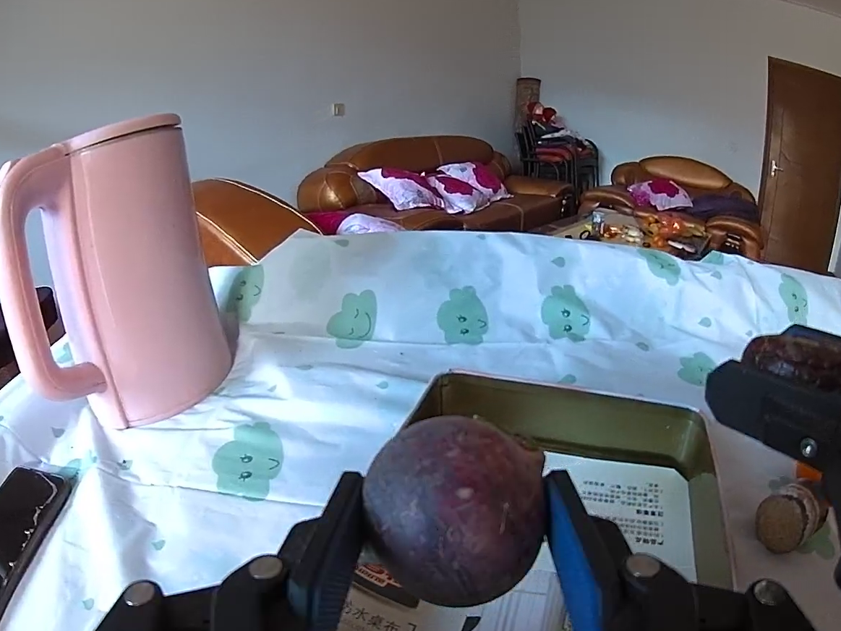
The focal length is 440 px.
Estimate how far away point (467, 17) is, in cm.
304.5
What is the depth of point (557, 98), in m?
3.88
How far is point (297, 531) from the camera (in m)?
0.09
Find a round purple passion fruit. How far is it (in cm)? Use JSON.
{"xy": [453, 493], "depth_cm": 9.3}
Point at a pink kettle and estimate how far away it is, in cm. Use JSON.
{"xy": [111, 189], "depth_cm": 19.9}
